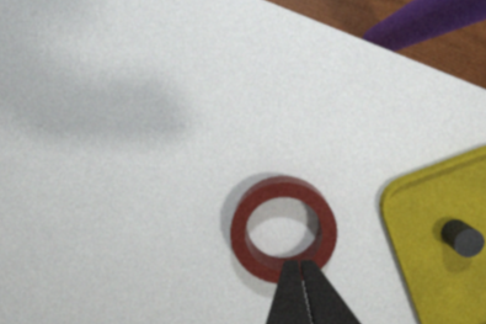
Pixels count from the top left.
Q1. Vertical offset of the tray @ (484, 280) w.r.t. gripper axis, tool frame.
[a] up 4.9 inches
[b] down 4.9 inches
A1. b

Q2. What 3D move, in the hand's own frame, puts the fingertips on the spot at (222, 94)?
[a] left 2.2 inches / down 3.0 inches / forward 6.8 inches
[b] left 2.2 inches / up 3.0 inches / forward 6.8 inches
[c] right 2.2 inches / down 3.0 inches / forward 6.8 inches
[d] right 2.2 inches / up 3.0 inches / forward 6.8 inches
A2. b

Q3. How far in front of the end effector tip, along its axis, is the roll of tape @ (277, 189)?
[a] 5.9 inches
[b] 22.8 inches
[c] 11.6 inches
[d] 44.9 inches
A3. a

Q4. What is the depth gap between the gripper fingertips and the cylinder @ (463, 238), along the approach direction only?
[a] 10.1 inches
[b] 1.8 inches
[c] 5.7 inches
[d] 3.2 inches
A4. c

